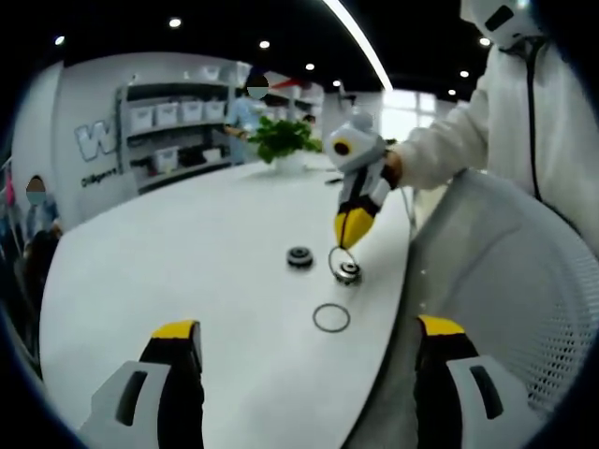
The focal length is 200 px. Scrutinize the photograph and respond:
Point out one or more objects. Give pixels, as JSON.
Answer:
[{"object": "grey mesh chair", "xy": [505, 280]}]

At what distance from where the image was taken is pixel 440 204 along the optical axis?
32.9 cm

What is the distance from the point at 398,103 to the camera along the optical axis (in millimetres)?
3856

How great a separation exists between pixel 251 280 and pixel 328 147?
0.222 metres

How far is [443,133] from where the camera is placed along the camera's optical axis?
0.261m

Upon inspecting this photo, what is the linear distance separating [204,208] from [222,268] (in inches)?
13.40

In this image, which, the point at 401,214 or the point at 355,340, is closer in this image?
the point at 355,340

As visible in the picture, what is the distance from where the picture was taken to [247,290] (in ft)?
0.848

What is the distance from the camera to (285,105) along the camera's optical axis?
3.321 meters

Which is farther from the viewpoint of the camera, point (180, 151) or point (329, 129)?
point (329, 129)

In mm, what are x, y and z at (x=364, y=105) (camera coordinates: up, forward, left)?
(3233, 4311, -1572)

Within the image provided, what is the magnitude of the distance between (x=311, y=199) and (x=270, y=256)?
12.44 inches

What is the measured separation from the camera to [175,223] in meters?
0.463

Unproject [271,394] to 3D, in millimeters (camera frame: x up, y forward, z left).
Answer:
(-149, 131, 29)

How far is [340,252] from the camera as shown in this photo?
1.139 feet

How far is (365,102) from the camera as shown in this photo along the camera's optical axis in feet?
14.042

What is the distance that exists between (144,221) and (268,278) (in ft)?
1.655

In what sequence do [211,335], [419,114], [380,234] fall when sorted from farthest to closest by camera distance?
[419,114]
[380,234]
[211,335]
